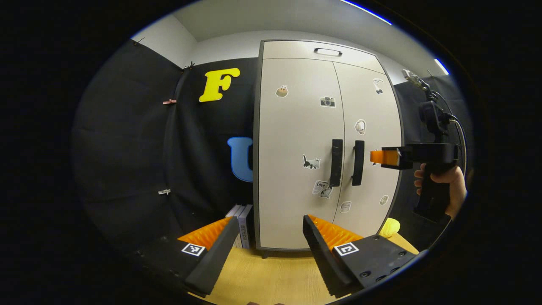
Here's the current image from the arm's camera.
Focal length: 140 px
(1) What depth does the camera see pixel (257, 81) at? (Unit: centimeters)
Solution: roughly 36.6cm
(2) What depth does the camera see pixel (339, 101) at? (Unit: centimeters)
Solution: roughly 34.0cm
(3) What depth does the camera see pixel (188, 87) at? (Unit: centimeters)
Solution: roughly 74.2cm
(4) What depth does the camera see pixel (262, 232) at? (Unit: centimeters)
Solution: roughly 41.3cm
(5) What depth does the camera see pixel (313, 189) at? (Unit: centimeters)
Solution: roughly 36.9cm
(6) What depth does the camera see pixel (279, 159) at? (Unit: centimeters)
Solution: roughly 37.3cm
